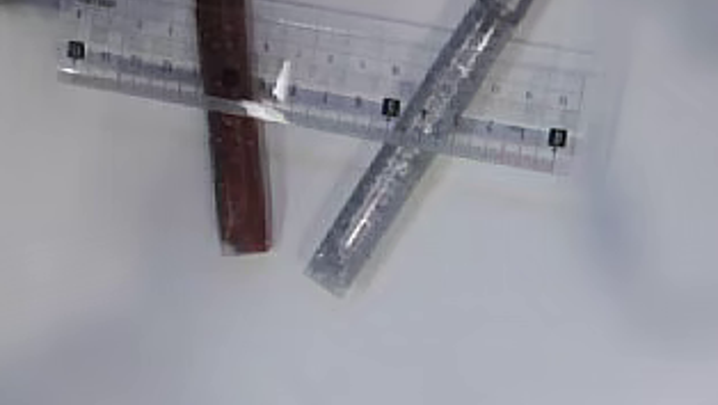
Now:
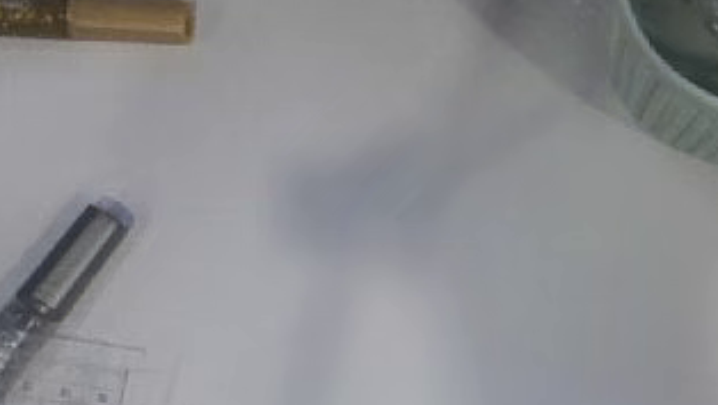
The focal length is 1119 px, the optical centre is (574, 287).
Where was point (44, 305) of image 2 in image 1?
[504, 8]
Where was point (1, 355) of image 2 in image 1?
[468, 59]
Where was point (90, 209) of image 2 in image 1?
out of view
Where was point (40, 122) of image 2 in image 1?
out of view
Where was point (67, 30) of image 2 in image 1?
out of view
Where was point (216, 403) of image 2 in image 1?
[664, 106]
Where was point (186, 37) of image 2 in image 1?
out of view
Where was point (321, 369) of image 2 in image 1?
out of view
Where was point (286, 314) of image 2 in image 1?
out of view
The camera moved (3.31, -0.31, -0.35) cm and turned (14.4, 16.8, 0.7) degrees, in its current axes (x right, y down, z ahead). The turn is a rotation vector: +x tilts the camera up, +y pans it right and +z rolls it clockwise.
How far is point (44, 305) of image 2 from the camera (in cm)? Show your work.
Same point in image 1: (504, 8)
Lens distortion: small
Without the rotation = (504, 8) rotated by (-14.4, -16.8, -0.7) degrees = (162, 291)
Shift in x = 162 − 44 = 118 px
Pixels from centre = 162 − 574 = -412 px
Depth = (focal length × move right − pixels from centre × move ahead) ÷ shift = (1119 × 3.31 − (-412) × (-0.35)) ÷ 118 = (3703.89 − 144.2) ÷ 118 = 3559.69 ÷ 118 = 30.2 cm
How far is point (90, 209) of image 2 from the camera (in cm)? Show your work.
Same point in image 1: out of view, so can't triangulate
Depth by eye ≈ 31.6 cm
